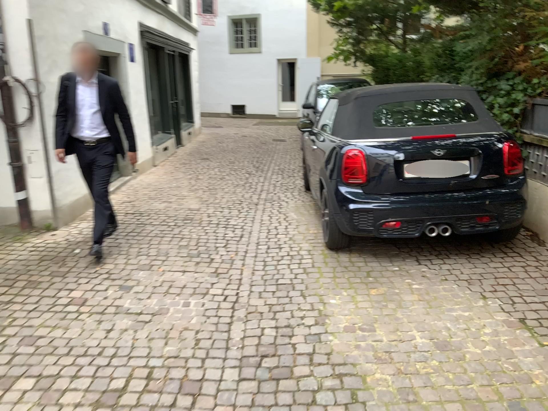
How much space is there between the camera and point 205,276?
3.49 meters

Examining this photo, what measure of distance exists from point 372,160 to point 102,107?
7.61 ft

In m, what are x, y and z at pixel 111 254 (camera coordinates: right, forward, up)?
(-1.34, 3.87, -0.42)

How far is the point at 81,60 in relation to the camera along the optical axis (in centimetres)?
374

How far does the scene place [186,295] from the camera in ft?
10.4

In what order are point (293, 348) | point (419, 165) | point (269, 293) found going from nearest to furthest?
point (293, 348), point (269, 293), point (419, 165)

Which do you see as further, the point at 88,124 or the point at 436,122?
the point at 88,124

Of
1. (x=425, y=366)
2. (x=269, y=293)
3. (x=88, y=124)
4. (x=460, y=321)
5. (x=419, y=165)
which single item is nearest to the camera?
(x=425, y=366)

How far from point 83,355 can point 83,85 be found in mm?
2322

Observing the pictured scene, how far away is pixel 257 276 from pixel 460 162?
1.82 m

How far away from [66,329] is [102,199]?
1604 millimetres

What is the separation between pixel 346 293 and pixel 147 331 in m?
1.33

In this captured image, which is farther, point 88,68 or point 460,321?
point 88,68

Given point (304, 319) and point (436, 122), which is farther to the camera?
point (436, 122)

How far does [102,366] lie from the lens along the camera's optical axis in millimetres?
2418

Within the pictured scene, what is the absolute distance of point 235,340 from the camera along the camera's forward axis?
264 cm

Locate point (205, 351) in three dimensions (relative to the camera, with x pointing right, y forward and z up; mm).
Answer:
(-357, 2547, -813)

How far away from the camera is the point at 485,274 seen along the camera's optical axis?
3.33 meters

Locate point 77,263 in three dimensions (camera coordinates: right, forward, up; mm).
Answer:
(-1558, 3688, -467)

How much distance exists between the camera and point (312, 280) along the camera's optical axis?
11.0 ft

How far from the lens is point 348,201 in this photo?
3.62m

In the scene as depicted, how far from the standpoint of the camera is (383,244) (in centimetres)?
390

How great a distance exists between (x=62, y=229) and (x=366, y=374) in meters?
3.35
